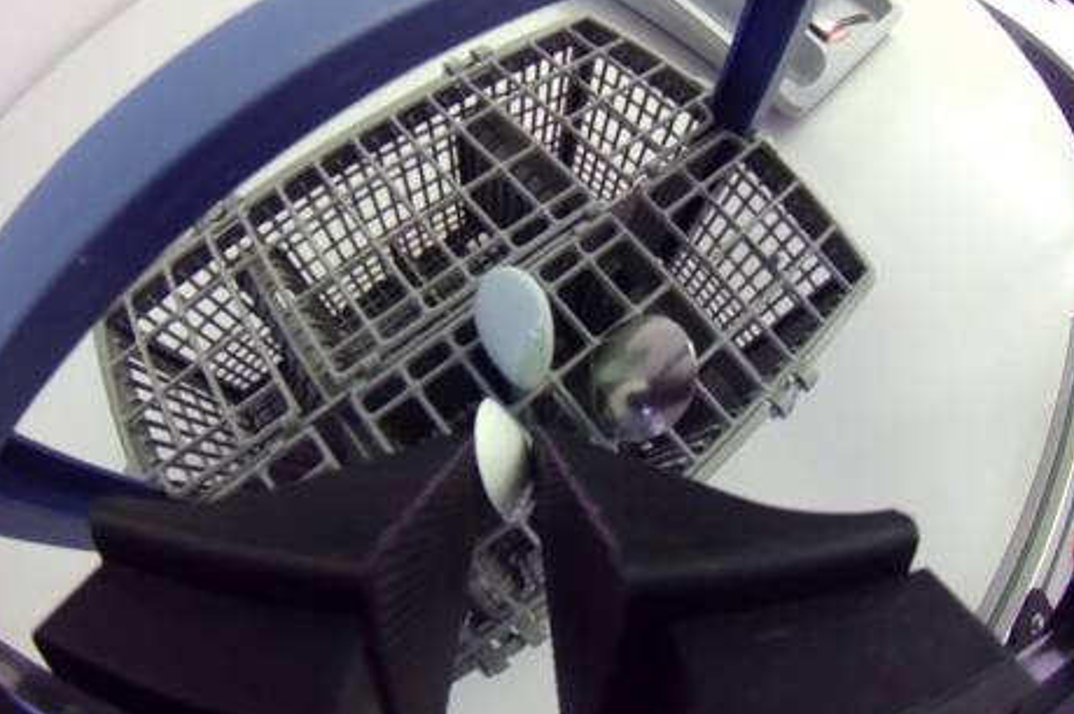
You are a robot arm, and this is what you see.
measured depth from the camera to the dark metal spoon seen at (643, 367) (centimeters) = 11.6
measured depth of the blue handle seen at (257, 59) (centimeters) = 4.2
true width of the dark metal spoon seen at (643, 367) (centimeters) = 2.5
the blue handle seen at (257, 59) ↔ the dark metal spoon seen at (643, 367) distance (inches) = 3.9
